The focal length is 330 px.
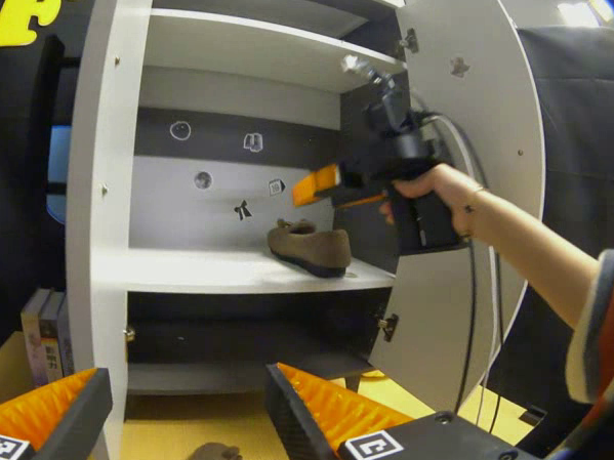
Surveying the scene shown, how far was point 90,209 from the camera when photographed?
0.14 m

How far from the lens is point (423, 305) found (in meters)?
0.51

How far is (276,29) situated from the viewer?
1.418ft

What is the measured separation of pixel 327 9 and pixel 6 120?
32.74 inches

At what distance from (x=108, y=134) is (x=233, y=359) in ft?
1.67

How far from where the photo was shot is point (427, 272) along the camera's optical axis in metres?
0.52

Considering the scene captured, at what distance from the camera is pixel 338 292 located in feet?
2.42

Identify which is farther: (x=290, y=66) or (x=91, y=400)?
(x=290, y=66)

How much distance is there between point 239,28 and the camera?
41.8 centimetres

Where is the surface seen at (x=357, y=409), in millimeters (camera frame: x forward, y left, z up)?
(111, -27, -77)

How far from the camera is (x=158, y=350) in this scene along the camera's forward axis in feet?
1.70

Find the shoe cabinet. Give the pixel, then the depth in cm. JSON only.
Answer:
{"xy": [240, 274], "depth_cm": 51.7}

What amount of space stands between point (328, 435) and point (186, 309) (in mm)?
664

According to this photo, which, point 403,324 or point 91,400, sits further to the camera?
point 403,324

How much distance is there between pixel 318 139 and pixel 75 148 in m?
0.69

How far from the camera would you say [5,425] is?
0.06 m

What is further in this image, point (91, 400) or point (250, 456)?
point (250, 456)

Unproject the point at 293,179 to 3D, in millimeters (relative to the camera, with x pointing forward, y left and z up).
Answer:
(767, 28, 133)
